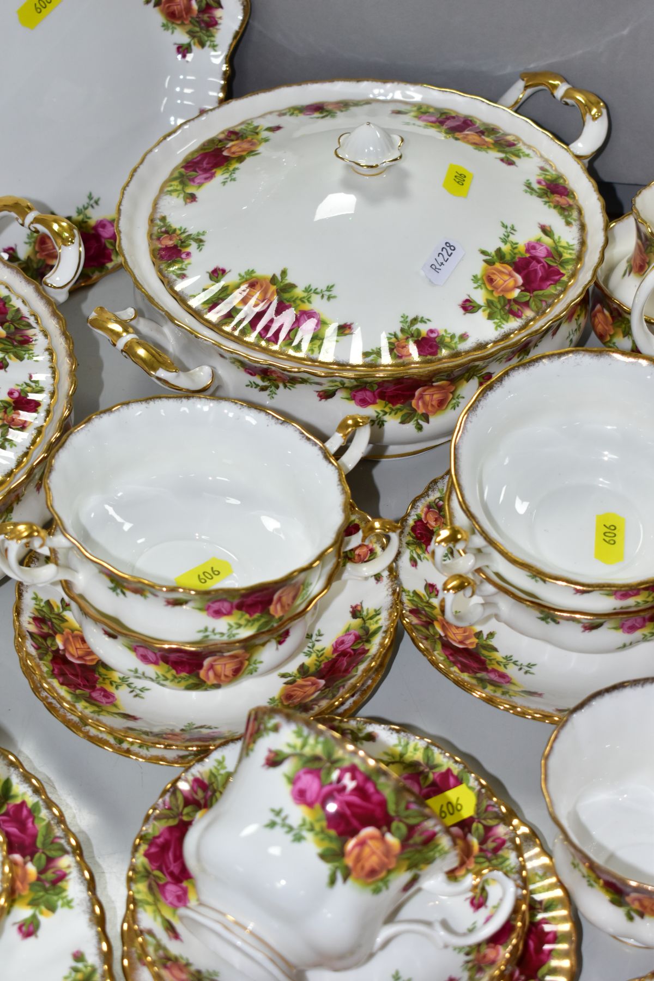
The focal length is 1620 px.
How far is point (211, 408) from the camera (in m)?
0.689
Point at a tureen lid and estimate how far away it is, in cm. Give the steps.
Location: (370, 229)
Opposite edges: (149, 229), (581, 229)
Size in the image = 581 − 149 = 432 px
Actual size ≈ 19.3 cm
Depth = focal length × actual size / size in the image = 1620 × 19.3 / 432 = 72.4 cm
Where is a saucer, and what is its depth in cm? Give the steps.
Location: (218, 711)
Opposite edges: (35, 691), (388, 655)
Size in the image = √((388 − 35)² + (691 − 655)²) = 355 px
Actual size ≈ 14.9 cm
Depth = focal length × actual size / size in the image = 1620 × 14.9 / 355 = 68.0 cm
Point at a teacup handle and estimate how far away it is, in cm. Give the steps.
Location: (440, 922)
Opposite edges: (375, 942), (515, 892)
Size in the image = √((515 − 375)² + (942 − 892)²) = 149 px
Actual size ≈ 5.4 cm
Depth = focal length × actual size / size in the image = 1620 × 5.4 / 149 = 58.7 cm
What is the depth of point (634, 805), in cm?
65.8
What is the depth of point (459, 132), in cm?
77.8
